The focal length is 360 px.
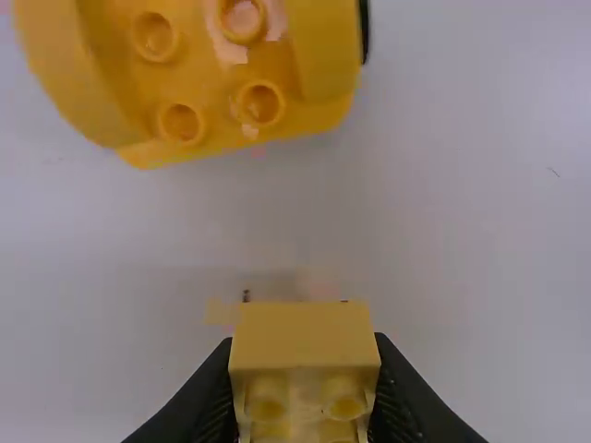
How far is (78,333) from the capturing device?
4.47 inches

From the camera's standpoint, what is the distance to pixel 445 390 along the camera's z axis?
121 mm

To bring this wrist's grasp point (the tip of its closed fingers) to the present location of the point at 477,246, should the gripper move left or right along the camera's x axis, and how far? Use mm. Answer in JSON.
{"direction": "right", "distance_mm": 50}

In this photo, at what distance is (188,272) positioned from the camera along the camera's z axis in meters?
0.106

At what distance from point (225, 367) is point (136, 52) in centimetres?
6.4

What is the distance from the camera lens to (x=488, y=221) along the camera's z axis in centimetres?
10.1

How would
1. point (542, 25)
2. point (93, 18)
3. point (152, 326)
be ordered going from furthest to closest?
point (152, 326) > point (542, 25) > point (93, 18)

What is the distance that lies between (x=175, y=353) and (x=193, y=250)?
3.7 centimetres

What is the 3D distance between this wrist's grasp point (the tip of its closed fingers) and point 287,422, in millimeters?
18

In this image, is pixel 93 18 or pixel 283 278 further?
pixel 283 278

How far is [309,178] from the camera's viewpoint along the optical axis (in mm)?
97

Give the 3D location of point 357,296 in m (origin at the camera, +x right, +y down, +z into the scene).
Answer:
(0.016, 0.022, 0.109)

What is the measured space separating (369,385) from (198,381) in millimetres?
36

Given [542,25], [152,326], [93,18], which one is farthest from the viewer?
[152,326]

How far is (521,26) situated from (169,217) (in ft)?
0.330

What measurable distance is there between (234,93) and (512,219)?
0.082 metres

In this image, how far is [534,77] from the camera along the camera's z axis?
0.088m

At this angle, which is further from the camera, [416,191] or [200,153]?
[416,191]

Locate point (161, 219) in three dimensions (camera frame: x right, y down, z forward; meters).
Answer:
(-0.040, -0.002, 0.100)

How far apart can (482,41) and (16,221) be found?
132 mm

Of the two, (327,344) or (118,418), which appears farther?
(118,418)

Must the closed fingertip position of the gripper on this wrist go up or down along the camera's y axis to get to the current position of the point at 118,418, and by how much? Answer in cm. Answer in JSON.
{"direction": "down", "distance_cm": 3.4}

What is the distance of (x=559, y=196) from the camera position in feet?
0.322

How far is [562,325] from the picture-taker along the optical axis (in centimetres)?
11.2

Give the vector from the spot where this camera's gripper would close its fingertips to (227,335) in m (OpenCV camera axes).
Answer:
(-0.024, 0.000, 0.019)

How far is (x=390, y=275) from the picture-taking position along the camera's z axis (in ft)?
0.349

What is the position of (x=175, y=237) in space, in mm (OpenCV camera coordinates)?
(-36, 4, 102)
